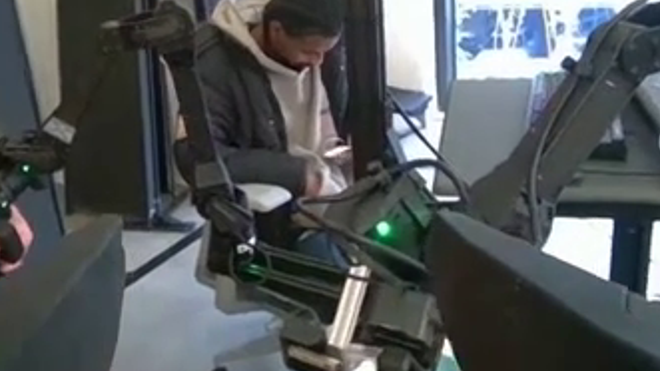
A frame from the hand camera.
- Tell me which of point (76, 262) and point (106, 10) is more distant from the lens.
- point (106, 10)
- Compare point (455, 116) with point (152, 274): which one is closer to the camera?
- point (455, 116)
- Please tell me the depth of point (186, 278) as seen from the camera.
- 8.6 feet
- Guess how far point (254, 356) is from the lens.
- 6.6 feet
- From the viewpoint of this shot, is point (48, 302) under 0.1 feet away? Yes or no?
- no
